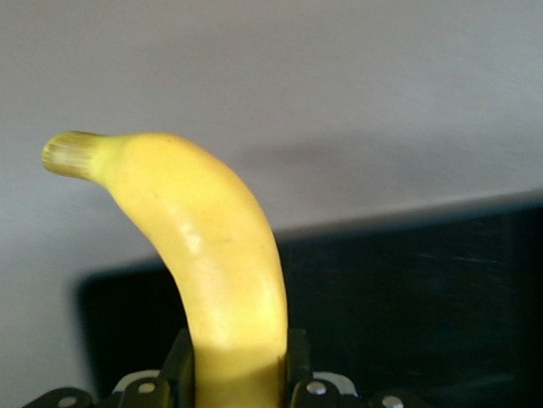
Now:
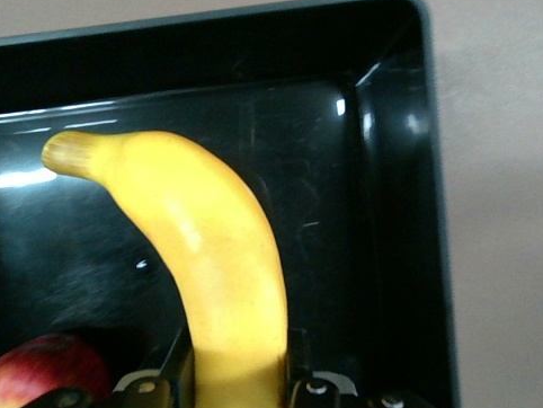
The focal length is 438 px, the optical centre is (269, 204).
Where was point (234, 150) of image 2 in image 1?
[460, 265]
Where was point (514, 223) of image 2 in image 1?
out of view
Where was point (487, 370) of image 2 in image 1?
out of view
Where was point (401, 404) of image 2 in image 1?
on the gripper
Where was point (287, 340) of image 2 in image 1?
on the gripper
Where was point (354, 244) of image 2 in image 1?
out of view
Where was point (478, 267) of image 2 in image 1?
out of view
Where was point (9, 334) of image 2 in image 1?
out of view
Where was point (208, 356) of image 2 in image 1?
moved
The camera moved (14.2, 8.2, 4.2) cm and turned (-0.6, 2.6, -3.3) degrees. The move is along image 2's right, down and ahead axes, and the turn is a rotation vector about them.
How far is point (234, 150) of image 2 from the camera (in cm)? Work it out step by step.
In image 1: (460, 265)
Lens distortion: small
Without the rotation = (460, 265) rotated by (0.6, -2.6, 3.3) degrees = (433, 269)
Parallax in x = 433 − 234 = 199 px
Pixels from centre = 433 − 269 = 164 px
Depth = (focal length × move right − pixels from centre × move ahead) / parallax = (438 × 14.2 − 164 × 4.2) / 199 = (6219.6 − 688.8) / 199 = 5530.8 / 199 = 27.8 cm
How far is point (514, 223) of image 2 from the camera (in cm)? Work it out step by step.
In image 1: out of view, so can't triangulate
Depth by eye ≈ 28.0 cm
